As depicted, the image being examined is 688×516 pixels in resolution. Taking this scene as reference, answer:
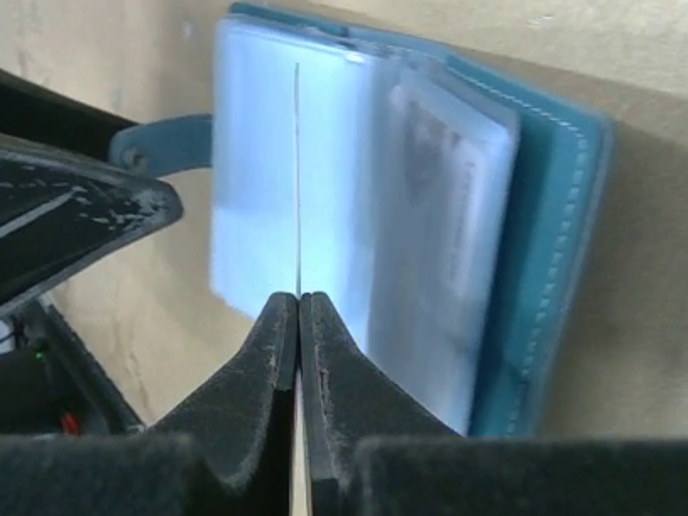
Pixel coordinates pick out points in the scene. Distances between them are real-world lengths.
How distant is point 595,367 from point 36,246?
16.2 cm

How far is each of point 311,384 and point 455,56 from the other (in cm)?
9.7

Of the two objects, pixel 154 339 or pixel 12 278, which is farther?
pixel 154 339

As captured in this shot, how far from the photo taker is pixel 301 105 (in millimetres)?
203

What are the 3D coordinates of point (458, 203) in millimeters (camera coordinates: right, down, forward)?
(21, -10, 139)

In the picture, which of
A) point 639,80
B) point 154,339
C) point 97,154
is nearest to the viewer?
point 639,80

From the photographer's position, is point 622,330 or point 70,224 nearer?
point 622,330

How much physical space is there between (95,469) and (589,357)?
0.481 ft

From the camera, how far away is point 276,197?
0.222 meters

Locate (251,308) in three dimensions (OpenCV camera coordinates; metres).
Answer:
(-0.031, 0.017, 0.243)

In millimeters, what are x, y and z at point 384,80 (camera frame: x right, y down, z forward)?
(9, -43, 177)

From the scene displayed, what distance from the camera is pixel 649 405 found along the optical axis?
0.155 m

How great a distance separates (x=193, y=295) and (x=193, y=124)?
0.097 metres

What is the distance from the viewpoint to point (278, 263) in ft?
0.749

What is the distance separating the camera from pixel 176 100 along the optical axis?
0.295 metres

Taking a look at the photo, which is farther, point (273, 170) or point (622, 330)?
point (273, 170)

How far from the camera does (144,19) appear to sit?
303mm

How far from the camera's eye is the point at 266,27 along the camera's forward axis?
207mm

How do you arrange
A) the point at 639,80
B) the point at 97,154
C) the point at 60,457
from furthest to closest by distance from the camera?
the point at 97,154, the point at 639,80, the point at 60,457

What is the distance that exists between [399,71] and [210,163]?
0.105 metres

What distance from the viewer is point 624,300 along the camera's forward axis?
15.4 cm

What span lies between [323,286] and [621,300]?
8.8 cm

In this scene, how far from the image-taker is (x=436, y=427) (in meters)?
0.081
